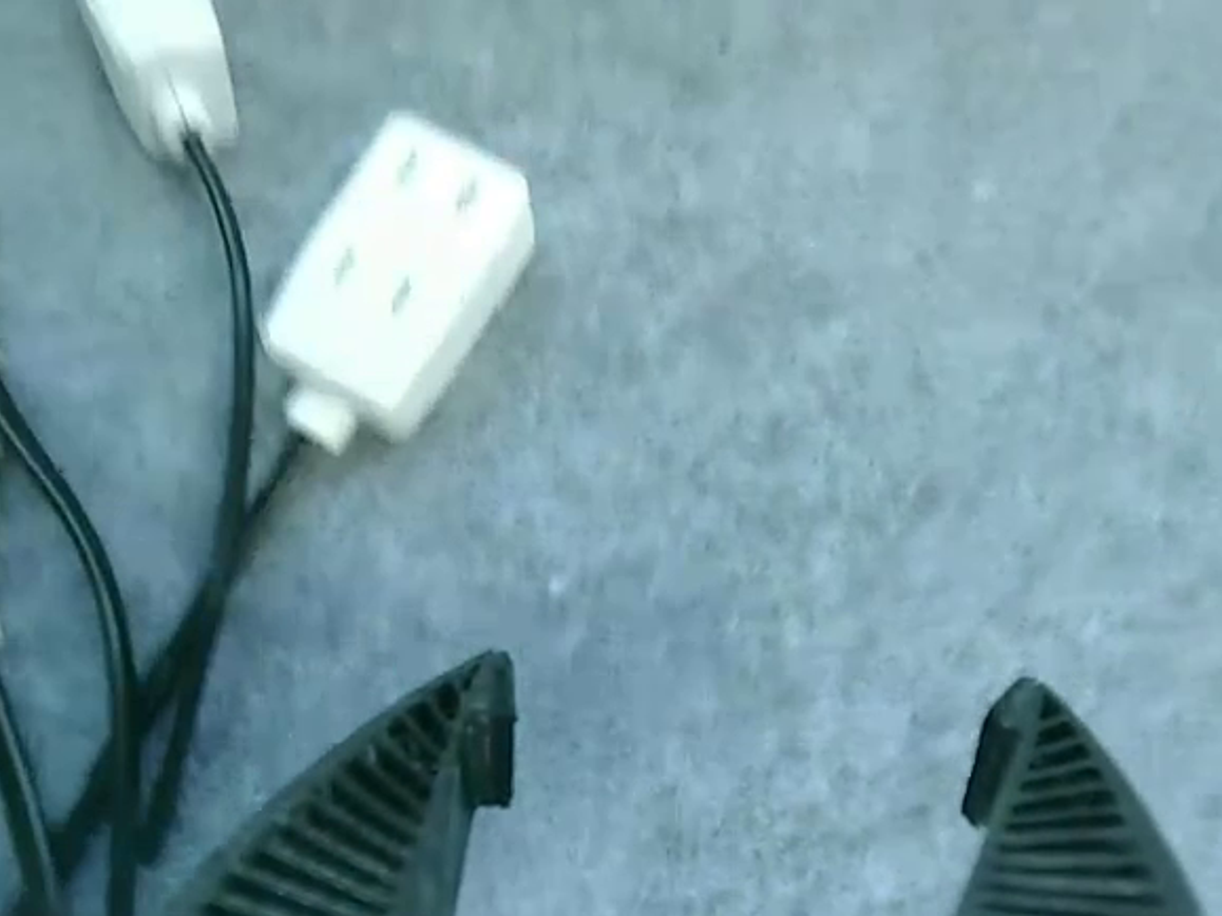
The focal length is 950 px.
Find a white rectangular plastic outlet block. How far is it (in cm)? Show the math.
Position in the image: (399, 277)
Opposite edges: (297, 432), (484, 151)
Size in pixels = sqrt((484 - 297)^2 + (432 - 151)^2) = 338 px
True size ≈ 5.8 cm
Distance = focal length * true size / size in pixels = 950 * 5.8 / 338 = 16.3 cm
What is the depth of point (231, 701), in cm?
15.9
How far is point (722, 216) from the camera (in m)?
0.186
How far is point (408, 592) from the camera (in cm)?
16.4
